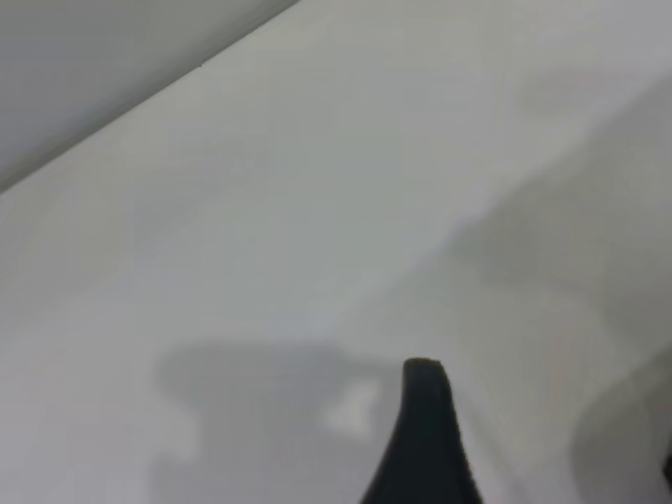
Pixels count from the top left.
The range from the camera to the surface at (x=182, y=395) is 0.35 metres.
In this image, the depth of the surface at (x=243, y=19) is roughly 0.43 metres.
The distance from the camera to the surface at (x=270, y=97) is 0.40 metres.
The photo places the surface at (x=97, y=321) at a depth of 0.36 metres.
The camera sees the surface at (x=404, y=83) at a depth of 0.40 metres.
From where the picture was taken, the surface at (x=298, y=450) is about 0.35 metres away.
The surface at (x=586, y=454) sits 0.36 metres from the camera.
The straight-line distance between the surface at (x=586, y=454) and the surface at (x=298, y=450) is 0.16 metres.
